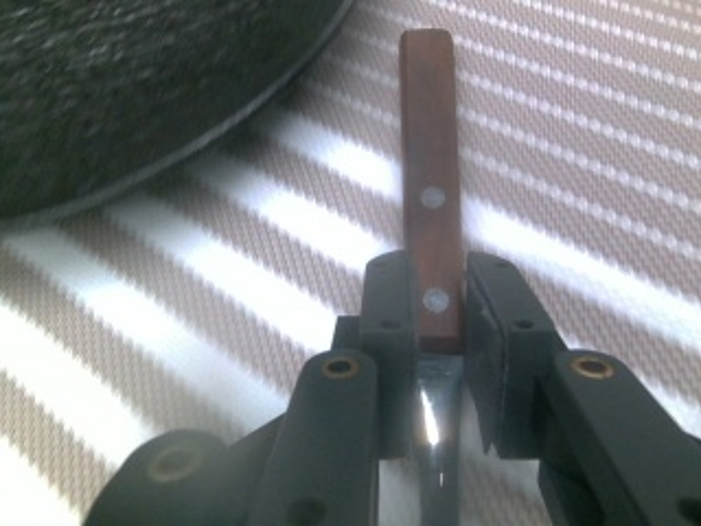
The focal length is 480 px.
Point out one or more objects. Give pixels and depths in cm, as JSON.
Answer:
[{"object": "knife", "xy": [430, 198], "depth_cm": 10.2}]

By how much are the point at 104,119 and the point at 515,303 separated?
129mm

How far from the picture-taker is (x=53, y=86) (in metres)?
0.158

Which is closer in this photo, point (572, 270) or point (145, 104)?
point (572, 270)

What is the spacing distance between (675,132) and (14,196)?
0.173 metres

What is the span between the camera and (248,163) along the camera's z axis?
0.141 meters

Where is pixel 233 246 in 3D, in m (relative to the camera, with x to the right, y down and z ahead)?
(-0.031, -0.004, 0.129)

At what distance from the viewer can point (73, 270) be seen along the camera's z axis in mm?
135

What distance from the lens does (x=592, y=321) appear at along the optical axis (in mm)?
104

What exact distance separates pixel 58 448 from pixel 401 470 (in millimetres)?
82

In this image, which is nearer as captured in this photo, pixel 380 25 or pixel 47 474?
pixel 47 474

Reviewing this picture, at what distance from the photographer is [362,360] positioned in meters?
0.067

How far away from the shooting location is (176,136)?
12.3 centimetres

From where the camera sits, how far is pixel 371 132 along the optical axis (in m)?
0.138

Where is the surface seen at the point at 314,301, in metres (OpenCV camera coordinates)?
(-0.009, 0.009, 0.119)

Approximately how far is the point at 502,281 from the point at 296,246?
6.0cm

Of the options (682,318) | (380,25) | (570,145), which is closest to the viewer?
(682,318)

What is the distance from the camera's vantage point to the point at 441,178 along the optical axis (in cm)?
10.6
